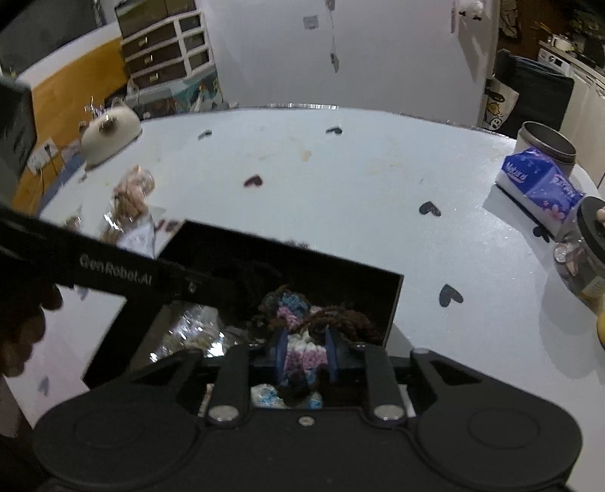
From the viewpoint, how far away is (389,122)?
44.6 centimetres

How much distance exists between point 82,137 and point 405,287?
76.1 centimetres

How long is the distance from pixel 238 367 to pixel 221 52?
4.491 ft

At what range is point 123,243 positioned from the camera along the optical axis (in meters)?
0.33

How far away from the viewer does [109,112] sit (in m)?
0.49

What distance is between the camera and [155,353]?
221 millimetres

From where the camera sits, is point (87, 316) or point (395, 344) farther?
point (87, 316)

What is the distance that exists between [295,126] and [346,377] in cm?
47.1

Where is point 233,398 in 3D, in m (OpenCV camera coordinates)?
(-0.018, 0.033, 0.061)

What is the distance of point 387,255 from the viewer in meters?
0.28

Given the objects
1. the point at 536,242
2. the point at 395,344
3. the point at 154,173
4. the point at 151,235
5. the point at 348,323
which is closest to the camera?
the point at 348,323

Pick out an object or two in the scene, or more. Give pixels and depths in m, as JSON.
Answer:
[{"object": "white desk", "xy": [378, 212], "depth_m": 0.317}]

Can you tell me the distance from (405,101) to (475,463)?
3.890 feet

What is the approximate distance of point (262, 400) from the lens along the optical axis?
16.8 cm

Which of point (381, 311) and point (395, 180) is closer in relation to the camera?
point (381, 311)

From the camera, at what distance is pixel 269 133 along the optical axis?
1.512 feet

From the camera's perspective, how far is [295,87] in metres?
1.04

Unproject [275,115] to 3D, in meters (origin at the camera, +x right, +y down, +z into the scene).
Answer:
(-0.068, -0.297, 0.508)
